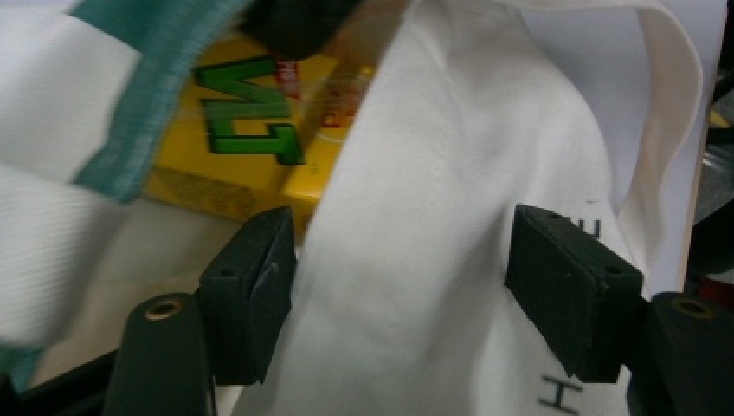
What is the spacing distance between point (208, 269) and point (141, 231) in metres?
0.10

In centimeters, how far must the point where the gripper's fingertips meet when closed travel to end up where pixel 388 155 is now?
2.3

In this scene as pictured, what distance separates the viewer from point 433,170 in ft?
0.36

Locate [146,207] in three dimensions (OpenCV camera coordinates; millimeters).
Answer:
(-93, -1, 156)

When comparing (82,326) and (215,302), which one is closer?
(215,302)

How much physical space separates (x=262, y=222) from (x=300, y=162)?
0.04 meters

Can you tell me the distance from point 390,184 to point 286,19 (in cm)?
5.2

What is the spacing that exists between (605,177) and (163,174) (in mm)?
146

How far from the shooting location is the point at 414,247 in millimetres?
104

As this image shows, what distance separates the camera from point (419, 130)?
114 millimetres

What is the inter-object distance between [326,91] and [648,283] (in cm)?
17.9

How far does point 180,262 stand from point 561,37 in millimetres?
250

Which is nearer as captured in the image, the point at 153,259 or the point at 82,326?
the point at 82,326

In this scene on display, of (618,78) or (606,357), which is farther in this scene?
(618,78)

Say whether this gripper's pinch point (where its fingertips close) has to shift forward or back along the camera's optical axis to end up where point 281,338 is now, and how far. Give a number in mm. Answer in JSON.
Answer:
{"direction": "back", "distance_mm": 29}

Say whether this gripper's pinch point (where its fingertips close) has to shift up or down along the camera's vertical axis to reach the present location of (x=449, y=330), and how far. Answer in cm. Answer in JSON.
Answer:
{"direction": "down", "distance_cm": 2.2}

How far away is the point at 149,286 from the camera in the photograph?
0.14 metres

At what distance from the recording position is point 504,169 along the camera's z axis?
0.10 m

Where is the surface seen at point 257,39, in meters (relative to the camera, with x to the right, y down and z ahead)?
(-0.031, -0.047, 0.104)

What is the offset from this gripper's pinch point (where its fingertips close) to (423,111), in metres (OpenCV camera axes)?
(0.008, -0.038, 0.004)

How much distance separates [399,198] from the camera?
0.11 meters

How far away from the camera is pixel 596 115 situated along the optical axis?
8.38 inches

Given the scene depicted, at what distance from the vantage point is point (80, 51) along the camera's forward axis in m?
0.11

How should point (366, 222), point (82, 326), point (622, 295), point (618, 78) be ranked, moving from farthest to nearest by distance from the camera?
point (618, 78) > point (82, 326) > point (366, 222) > point (622, 295)

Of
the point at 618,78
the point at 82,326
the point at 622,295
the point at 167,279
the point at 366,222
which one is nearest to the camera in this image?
the point at 622,295

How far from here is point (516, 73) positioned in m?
0.13

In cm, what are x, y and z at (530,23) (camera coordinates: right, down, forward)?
(10.3, -11.6, 23.4)
